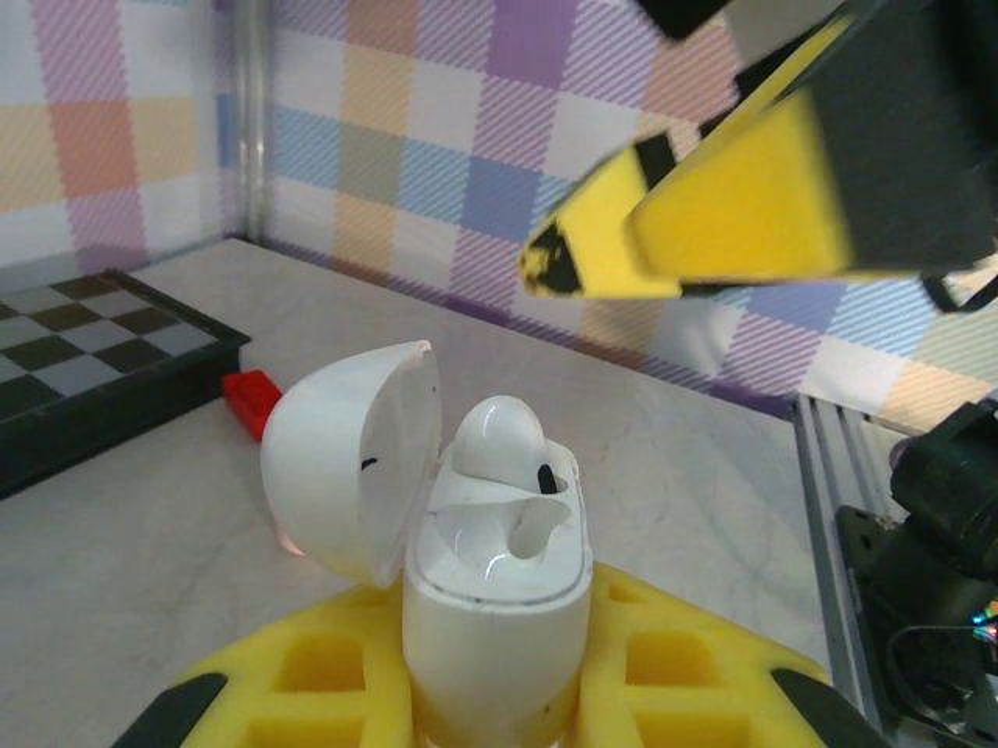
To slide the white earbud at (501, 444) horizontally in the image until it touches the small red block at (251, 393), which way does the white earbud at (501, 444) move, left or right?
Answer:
left
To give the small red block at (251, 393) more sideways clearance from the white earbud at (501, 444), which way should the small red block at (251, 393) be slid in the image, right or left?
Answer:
left
